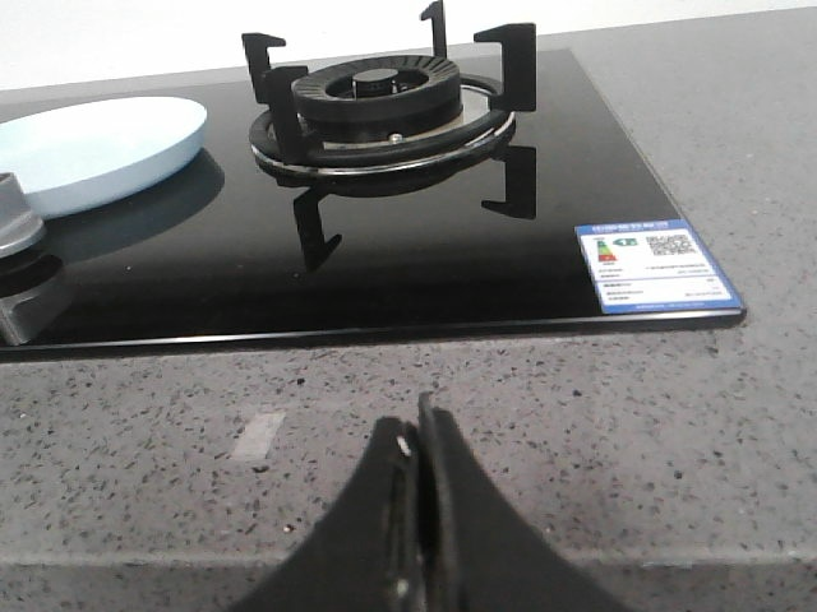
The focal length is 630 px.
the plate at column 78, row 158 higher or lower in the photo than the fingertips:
higher
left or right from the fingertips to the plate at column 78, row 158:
left
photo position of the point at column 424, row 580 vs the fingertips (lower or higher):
lower
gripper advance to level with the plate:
34 centimetres
